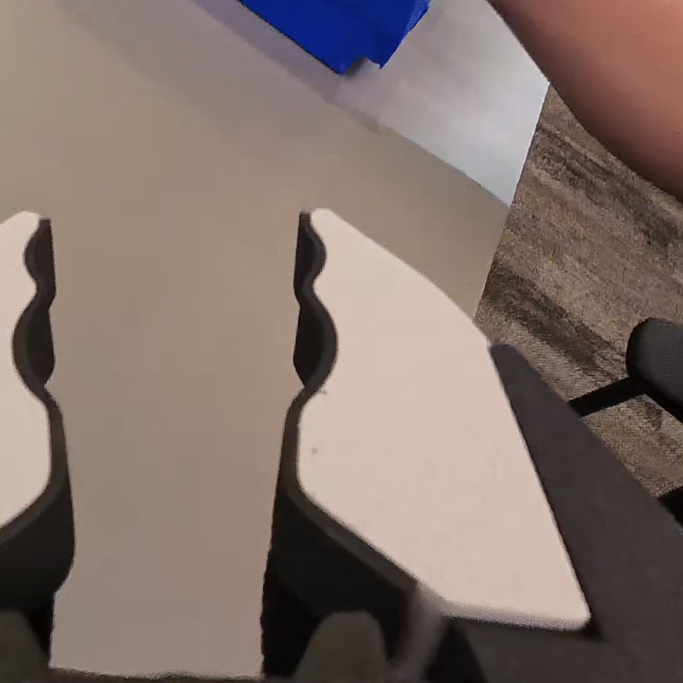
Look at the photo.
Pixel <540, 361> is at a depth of 159.1 cm.
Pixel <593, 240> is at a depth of 189.6 cm.
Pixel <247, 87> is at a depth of 41.4 cm.
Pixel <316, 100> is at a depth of 44.4 cm.
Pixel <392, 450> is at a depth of 8.1 cm.
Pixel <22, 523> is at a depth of 6.5 cm.
